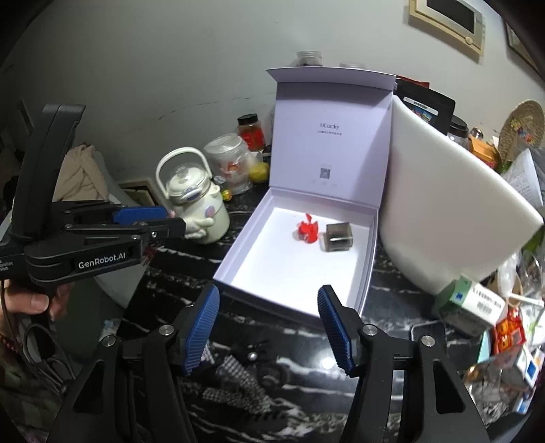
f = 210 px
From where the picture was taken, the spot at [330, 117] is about 12.9 inches away.
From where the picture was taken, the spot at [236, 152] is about 17.4 inches away.
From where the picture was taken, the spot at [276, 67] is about 16.7 inches away.
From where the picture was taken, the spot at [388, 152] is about 12.0 inches away.
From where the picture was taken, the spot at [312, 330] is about 11.5 inches away.
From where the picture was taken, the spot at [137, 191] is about 36.6 inches away.
